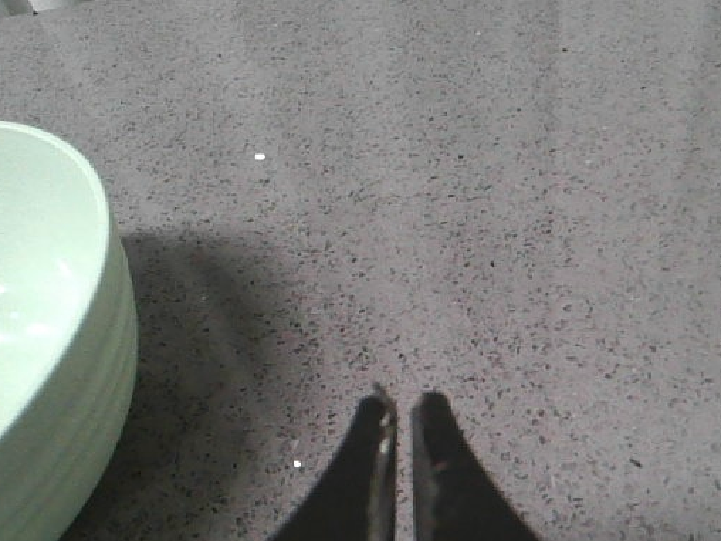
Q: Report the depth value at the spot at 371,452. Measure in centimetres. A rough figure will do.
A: About 9 cm.
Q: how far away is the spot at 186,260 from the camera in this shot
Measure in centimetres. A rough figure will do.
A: The camera is 34 cm from the spot at 186,260.
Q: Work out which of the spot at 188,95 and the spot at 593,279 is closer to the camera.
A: The spot at 593,279, I think.
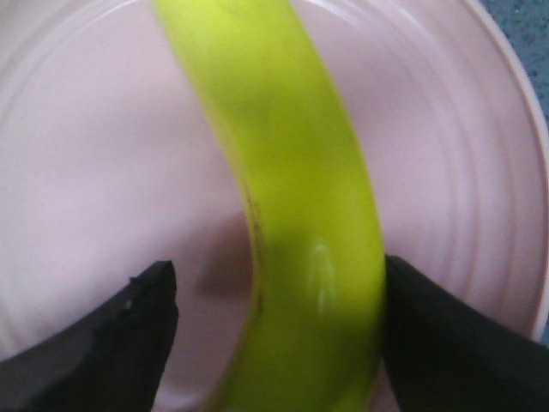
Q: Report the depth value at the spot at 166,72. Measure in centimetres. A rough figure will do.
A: About 15 cm.
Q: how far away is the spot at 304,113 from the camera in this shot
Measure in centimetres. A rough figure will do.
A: The camera is 12 cm from the spot at 304,113.
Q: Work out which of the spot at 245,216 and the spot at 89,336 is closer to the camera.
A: The spot at 89,336, I think.
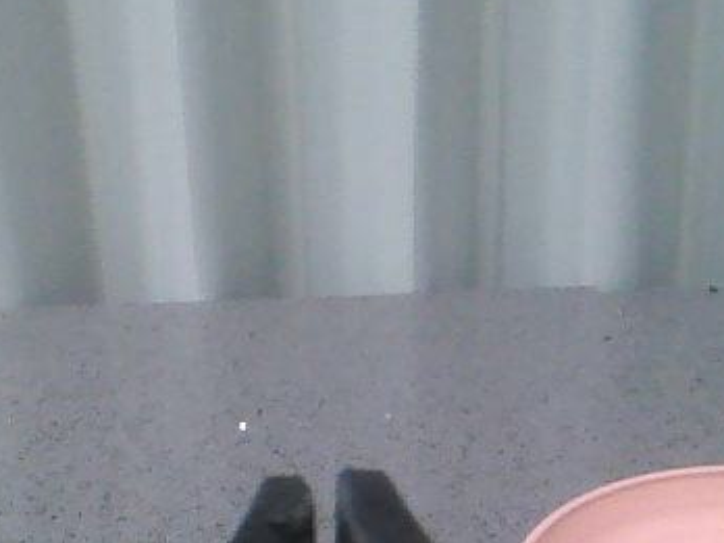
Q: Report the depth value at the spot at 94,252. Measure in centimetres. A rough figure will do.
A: About 71 cm.
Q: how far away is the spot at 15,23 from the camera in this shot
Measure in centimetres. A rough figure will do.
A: The camera is 66 cm from the spot at 15,23.
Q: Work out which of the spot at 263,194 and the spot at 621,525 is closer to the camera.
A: The spot at 621,525, I think.
